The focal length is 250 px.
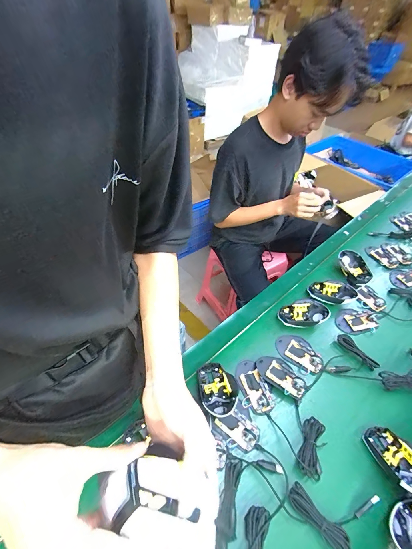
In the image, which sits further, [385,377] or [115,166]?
[385,377]

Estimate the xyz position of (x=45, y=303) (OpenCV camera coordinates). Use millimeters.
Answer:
(-139, 25, 218)

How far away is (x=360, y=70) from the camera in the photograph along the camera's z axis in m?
0.599

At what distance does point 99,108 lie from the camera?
0.179m

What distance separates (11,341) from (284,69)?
854 mm

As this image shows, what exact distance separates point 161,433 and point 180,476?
0.066 m

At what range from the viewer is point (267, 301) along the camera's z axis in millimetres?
687

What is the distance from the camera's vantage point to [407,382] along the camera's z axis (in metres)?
0.532

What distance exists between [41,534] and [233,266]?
801 millimetres

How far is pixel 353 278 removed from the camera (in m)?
0.744

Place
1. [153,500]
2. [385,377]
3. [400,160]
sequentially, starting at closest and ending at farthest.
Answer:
[153,500]
[385,377]
[400,160]

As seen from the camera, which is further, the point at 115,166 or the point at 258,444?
the point at 258,444

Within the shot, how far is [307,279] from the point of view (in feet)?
2.398

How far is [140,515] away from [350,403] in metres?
0.480

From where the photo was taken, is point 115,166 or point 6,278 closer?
point 6,278

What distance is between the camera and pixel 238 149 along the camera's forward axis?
2.592ft

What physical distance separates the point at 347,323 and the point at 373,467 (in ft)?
1.004

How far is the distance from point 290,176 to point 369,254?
0.393 metres

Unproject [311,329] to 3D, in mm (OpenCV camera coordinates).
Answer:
(263, 136, 630)

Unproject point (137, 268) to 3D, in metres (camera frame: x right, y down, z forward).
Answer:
(-0.099, -0.009, 0.365)

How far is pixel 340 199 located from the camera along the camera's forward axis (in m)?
1.366

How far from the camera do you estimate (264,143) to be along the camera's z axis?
0.813 m

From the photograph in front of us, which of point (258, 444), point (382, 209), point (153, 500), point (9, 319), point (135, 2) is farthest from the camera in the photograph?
point (382, 209)
